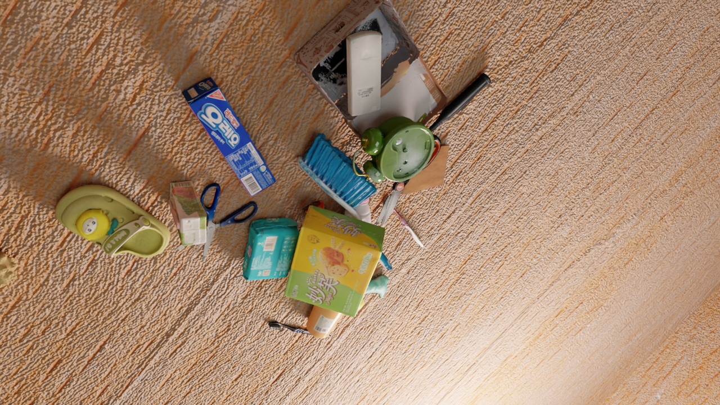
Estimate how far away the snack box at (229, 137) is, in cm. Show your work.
Edge pixels: (195, 83), (265, 188)
True span across the view ≈ 21.0 cm
Span in the image = √((265 − 195)² + (188 − 83)²) = 126 px
Focal length ≈ 520 px
Distance from the camera = focal length × true span / span in the image = 520 × 21.0 / 126 = 86.7 cm
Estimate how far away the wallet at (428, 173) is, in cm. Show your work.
Edge pixels: (448, 145), (403, 194)
True span across the view ≈ 14.4 cm
Span in the image = √((448 − 403)² + (194 − 145)²) = 67 px
Distance from the camera = focal length × true span / span in the image = 520 × 14.4 / 67 = 111.8 cm
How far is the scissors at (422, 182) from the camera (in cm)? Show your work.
Edge pixels: (446, 150), (379, 225)
True span across the view ≈ 21.1 cm
Span in the image = √((446 − 379)² + (225 − 150)²) = 101 px
Distance from the camera = focal length × true span / span in the image = 520 × 21.1 / 101 = 108.6 cm
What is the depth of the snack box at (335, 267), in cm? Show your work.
Edge pixels: (348, 216), (319, 307)
True span across the view ≈ 18.9 cm
Span in the image = √((348 − 319)² + (307 − 216)²) = 96 px
Distance from the camera = focal length × true span / span in the image = 520 × 18.9 / 96 = 102.4 cm
